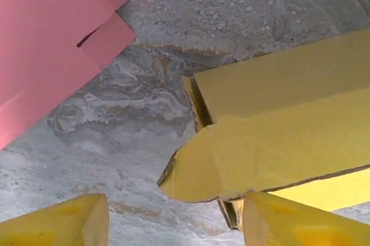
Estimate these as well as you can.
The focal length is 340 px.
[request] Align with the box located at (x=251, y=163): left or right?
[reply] right
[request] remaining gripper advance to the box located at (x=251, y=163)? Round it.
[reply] 5 centimetres
